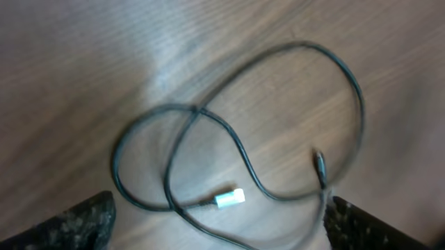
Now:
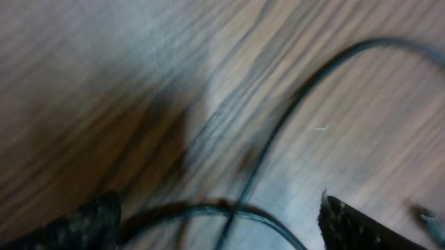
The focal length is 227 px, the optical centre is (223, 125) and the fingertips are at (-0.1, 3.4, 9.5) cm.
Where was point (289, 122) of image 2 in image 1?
[245, 74]
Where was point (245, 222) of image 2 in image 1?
[204, 124]
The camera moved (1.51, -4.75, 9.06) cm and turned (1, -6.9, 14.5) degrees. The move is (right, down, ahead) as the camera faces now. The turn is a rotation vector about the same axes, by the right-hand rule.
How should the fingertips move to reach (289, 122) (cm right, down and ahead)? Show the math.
In image 1: (245, 74)
Lens distortion: small
With the camera's turn undone = (245, 74) rotated by (-1, 6.9, -14.5) degrees = (259, 70)
Shift in y = 70 − 122 = -52 px
Pixels from centre = 70 − 125 = -55 px
Depth = (focal length × move down − pixels from centre × move ahead) / shift = (227 × (-4.75) − (-55) × 9.06) / (-52) = (-1078.25 − (-498.3)) / (-52) = -579.95 / (-52) = 11.2 cm
Right of the camera = (x − centre x) × depth / focal length = (289 − 223) × 11.2 / 227 = 3.3 cm
Down from the camera = (y − centre y) × depth / focal length = (122 − 125) × 11.2 / 227 = -0.1 cm
Offset = (right, down, depth) − fingertips = (3.3, -0.1, 11.2) − (-0.1, 3.4, 9.5) = (3.4, -3.5, 1.7) cm
Between the fingers? no
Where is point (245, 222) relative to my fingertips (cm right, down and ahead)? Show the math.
In image 1: (204, 124)
Lens distortion: small
With the camera's turn undone = (204, 124) rotated by (-1, 6.9, -14.5) degrees = (232, 129)
Shift in y = 129 − 222 = -93 px
Pixels from centre = 129 − 125 = 4 px
Depth = (focal length × move down − pixels from centre × move ahead) / shift = (227 × (-4.75) − 4 × 9.06) / (-93) = (-1078.25 − 36.24) / (-93) = -1114.49 / (-93) = 12.0 cm
Right of the camera = (x − centre x) × depth / focal length = (245 − 223) × 12.0 / 227 = 1.2 cm
Down from the camera = (y − centre y) × depth / focal length = (222 − 125) × 12.0 / 227 = 5.1 cm
Offset = (right, down, depth) − fingertips = (1.2, 5.1, 12.0) − (-0.1, 3.4, 9.5) = (1.3, 1.7, 2.5) cm
Between the fingers? no
